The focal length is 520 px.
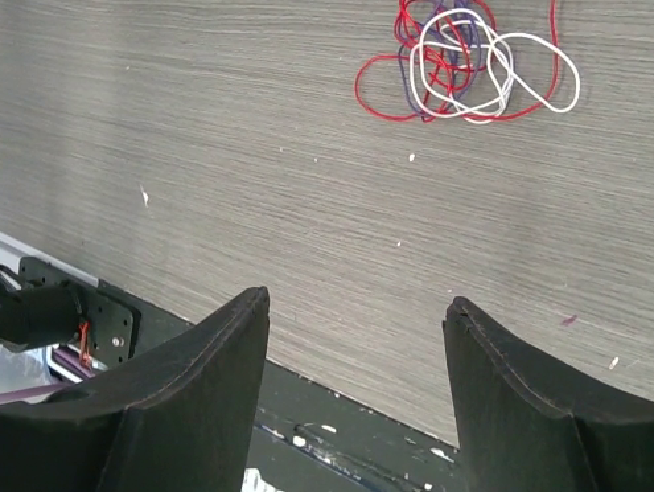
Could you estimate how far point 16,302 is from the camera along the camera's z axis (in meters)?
0.497

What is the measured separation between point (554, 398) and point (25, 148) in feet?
2.205

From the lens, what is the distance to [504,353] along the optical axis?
3.77 inches

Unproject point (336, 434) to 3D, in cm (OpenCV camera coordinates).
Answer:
(0.8, 15.0, 41.2)

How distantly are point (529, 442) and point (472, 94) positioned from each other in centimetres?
30.1

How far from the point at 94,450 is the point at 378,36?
1.187 ft

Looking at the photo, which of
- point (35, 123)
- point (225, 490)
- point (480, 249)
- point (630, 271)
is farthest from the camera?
point (35, 123)

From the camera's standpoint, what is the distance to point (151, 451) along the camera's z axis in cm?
7.1

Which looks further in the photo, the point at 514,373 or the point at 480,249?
the point at 480,249

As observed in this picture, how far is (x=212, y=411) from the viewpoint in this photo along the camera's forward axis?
0.322 ft

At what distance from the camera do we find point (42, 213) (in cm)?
60.3

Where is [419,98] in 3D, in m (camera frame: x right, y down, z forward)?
(0.065, -0.103, 0.356)

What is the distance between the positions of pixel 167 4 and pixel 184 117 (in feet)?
0.344

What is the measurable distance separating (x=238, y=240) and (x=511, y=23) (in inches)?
10.67

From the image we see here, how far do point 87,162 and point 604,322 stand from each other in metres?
0.505

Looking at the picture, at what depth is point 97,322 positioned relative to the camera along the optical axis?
0.548 metres

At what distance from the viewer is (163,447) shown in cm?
7.5

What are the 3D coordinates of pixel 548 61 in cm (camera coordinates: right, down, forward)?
(13.7, -11.4, 30.9)

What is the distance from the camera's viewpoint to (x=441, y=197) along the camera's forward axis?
35.2cm

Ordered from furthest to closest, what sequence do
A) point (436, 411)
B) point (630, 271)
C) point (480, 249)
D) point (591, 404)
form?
point (436, 411), point (480, 249), point (630, 271), point (591, 404)

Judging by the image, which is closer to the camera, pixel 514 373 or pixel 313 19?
pixel 514 373

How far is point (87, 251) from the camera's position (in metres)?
0.564
